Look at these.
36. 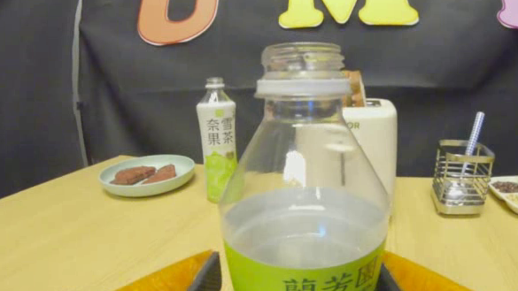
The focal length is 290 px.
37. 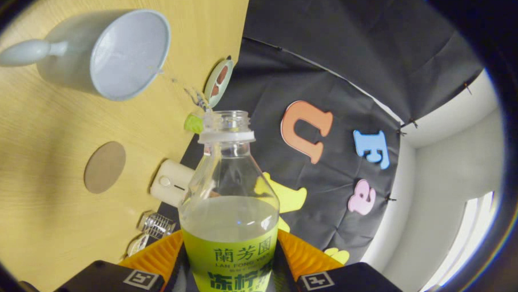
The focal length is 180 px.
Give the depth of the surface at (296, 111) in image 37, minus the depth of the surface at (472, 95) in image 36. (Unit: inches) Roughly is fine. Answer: 18 inches
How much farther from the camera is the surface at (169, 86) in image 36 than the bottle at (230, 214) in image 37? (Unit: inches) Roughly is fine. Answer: 26 inches
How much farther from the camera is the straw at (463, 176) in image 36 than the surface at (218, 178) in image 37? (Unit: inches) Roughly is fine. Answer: 9 inches
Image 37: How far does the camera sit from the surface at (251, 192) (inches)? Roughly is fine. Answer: approximately 4 inches
